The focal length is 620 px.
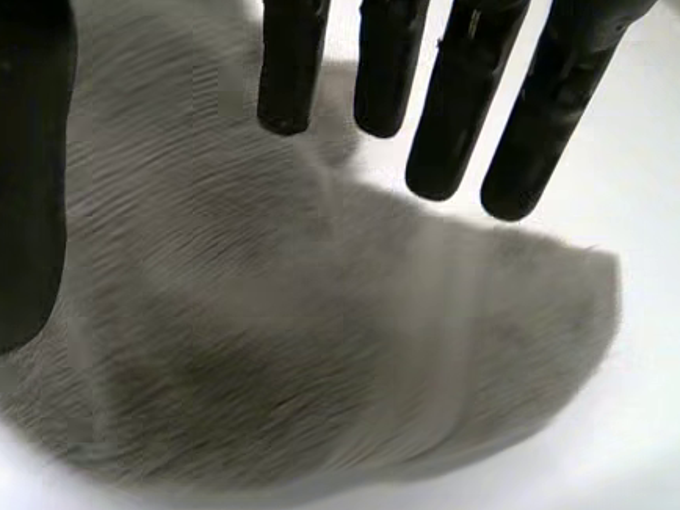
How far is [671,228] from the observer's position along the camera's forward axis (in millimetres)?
439

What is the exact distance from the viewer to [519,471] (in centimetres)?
28.4

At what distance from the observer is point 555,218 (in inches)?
16.02

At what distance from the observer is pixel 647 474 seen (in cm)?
30.8

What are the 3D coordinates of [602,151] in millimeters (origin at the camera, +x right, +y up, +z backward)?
(191, 75, -472)

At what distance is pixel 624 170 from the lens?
0.466 metres

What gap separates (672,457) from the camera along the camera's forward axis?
320 millimetres

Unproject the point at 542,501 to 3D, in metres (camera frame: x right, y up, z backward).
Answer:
(0.091, -0.111, -0.279)

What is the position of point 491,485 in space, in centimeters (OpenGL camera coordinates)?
(6.7, -10.2, -27.5)

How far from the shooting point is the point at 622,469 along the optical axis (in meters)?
0.304

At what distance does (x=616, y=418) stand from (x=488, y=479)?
0.089 meters

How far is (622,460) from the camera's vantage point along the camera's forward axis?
0.308 meters

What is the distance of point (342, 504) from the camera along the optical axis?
24.9 centimetres
